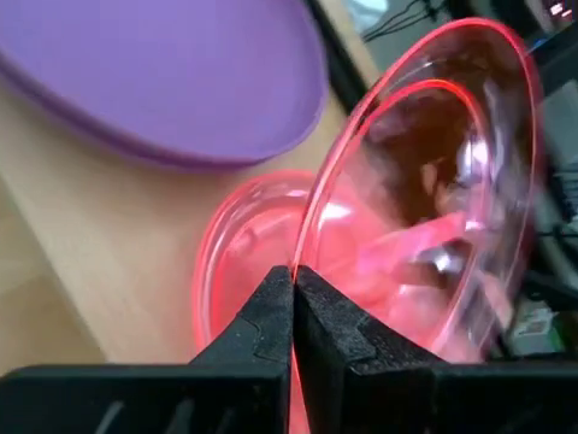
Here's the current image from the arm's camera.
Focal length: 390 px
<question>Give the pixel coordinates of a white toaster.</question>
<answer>I can't tell, because I don't see any white toaster.</answer>
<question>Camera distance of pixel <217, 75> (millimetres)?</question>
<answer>About 213 mm.</answer>
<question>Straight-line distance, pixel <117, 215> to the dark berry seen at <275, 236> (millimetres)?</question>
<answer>I can't find the dark berry in this picture.</answer>
